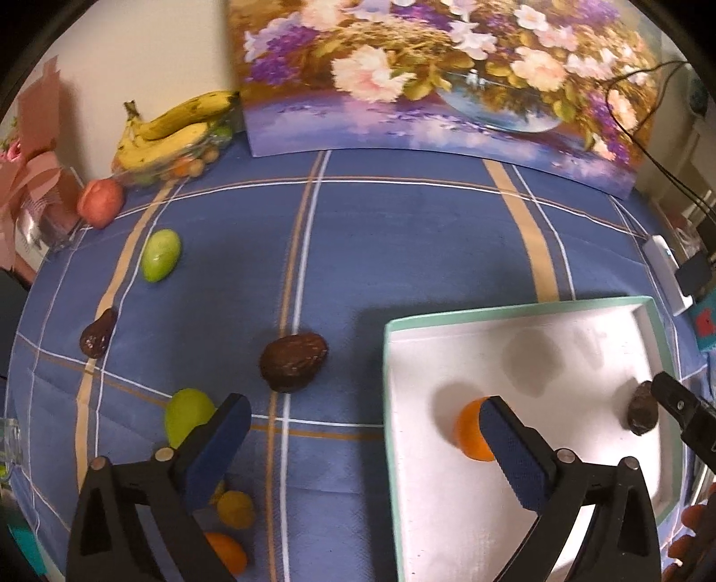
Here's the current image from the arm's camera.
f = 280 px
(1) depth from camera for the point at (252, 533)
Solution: ~12.6 cm
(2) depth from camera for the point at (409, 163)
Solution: ~26.5 cm
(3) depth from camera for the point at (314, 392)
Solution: ~16.9 cm
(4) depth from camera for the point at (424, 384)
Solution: ~16.7 cm
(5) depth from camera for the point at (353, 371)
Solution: ~17.4 cm
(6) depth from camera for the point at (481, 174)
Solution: ~25.8 cm
